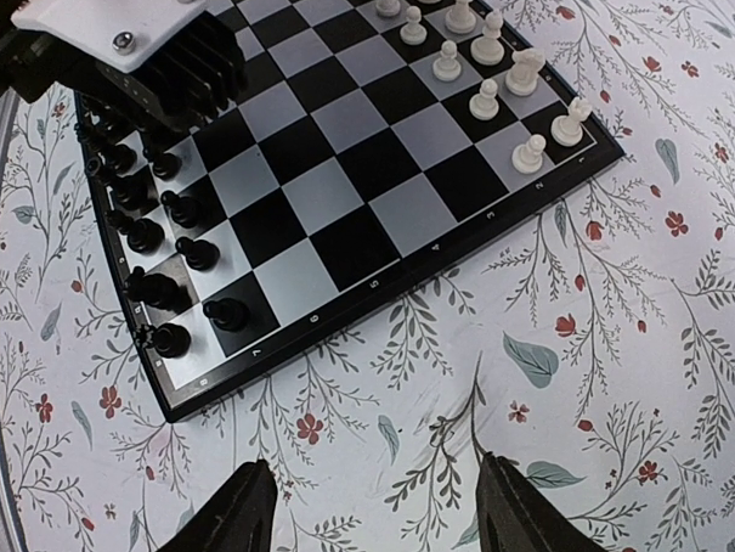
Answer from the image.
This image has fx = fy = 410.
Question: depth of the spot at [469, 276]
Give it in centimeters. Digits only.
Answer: 20.3

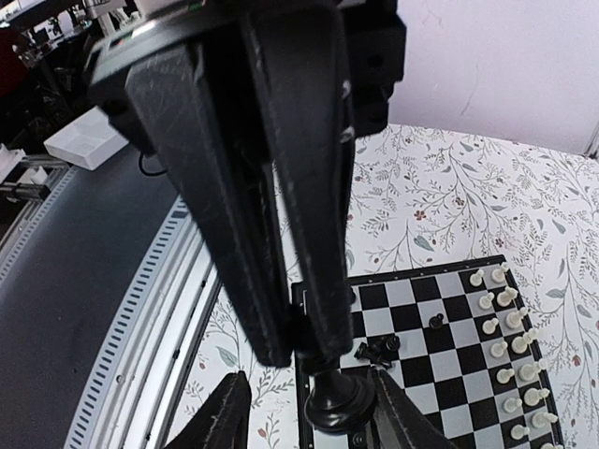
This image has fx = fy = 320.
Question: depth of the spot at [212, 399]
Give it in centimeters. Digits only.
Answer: 7.5

